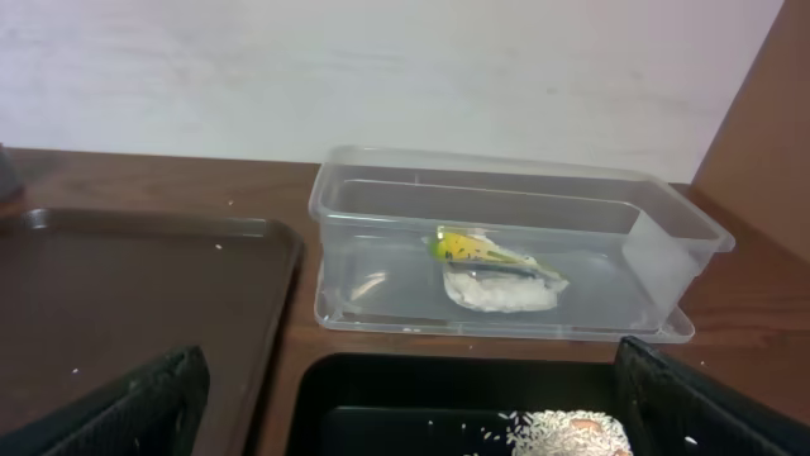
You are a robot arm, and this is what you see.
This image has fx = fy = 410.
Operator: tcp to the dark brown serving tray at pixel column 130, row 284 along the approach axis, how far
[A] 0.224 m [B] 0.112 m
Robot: A
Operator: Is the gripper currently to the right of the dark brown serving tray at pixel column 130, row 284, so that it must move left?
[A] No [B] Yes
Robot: B
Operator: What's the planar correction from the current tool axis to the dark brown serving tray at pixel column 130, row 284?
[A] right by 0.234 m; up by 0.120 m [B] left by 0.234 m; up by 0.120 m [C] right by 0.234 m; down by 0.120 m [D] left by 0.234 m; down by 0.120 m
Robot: D
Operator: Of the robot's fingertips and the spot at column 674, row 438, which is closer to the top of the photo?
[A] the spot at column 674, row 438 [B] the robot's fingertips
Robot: B
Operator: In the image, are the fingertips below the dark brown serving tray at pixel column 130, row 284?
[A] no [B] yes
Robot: B
